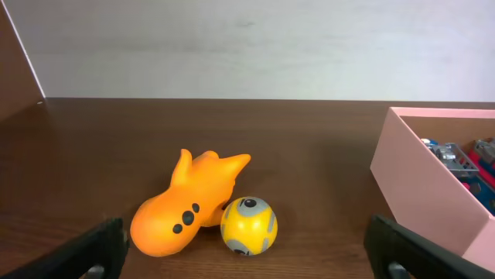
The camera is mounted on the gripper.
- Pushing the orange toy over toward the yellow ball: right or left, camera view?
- Right.
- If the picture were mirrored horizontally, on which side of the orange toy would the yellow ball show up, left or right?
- Left.
